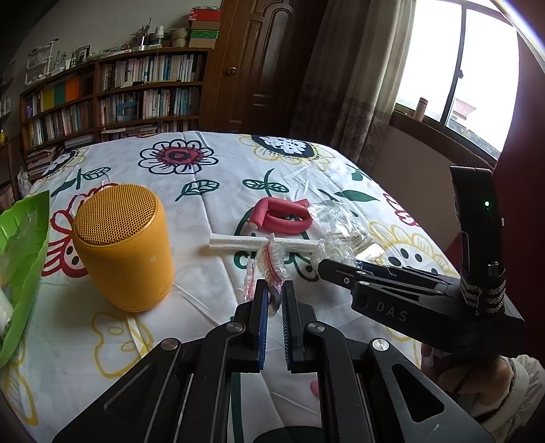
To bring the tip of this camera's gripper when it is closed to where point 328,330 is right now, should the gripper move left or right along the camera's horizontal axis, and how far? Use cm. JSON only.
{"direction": "right", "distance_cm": 2.3}

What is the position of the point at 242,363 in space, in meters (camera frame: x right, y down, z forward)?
(-0.012, 0.049, 0.067)

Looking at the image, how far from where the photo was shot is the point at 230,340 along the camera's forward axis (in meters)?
0.072

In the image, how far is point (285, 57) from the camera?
4.347ft

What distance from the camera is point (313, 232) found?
0.260 metres

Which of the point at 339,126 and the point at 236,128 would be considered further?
the point at 236,128

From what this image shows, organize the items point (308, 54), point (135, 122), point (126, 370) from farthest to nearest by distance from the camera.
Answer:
point (308, 54), point (135, 122), point (126, 370)

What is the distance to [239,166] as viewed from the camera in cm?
34.3

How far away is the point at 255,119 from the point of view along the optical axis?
1.623m

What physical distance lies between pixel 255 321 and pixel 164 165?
316 mm

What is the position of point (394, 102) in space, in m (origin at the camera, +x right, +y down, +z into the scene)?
(0.763, -0.812, 0.973)

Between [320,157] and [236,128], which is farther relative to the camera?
[236,128]

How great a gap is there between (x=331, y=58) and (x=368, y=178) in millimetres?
1341

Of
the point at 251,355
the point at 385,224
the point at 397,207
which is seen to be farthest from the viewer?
the point at 397,207

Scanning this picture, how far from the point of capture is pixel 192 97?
1175 mm

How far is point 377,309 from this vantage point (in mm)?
104

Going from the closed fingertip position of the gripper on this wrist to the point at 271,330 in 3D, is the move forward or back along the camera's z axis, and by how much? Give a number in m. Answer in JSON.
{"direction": "forward", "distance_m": 0.026}

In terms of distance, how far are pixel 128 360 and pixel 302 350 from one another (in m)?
0.133

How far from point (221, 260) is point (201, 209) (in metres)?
0.080

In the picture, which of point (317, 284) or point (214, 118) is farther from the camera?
point (214, 118)

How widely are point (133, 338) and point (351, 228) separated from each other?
0.825 ft

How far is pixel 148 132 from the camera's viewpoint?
118.3cm

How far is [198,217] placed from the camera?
0.231 m

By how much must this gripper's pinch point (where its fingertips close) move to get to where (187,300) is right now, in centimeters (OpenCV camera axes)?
(-7.2, 2.3, 2.7)

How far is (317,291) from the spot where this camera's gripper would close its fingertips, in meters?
0.081

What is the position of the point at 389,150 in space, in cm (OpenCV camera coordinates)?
(75.1, -51.8, 113.3)

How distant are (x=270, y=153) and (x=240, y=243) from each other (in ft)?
0.895
